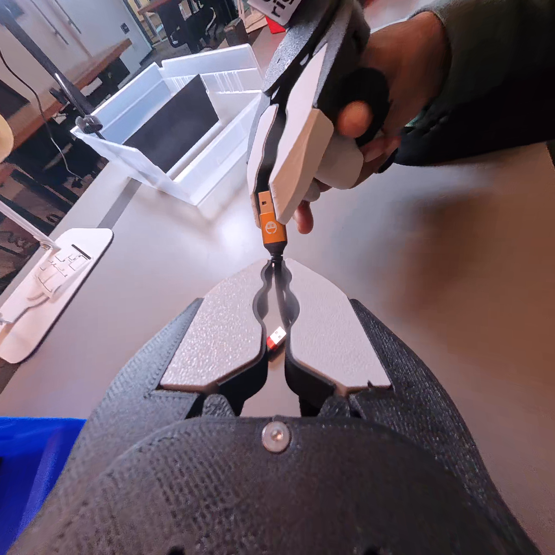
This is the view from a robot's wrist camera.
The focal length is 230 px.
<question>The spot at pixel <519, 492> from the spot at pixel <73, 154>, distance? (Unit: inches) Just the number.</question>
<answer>97.9</answer>
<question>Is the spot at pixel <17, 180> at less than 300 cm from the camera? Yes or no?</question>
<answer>yes</answer>
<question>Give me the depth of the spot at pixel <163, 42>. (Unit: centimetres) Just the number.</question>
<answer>494.6</answer>
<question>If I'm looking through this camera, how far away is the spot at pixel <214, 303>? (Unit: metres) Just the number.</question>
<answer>0.093</answer>
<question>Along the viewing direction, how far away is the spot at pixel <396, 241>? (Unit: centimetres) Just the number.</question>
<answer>21.4</answer>
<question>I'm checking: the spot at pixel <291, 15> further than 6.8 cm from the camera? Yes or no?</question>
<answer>yes</answer>
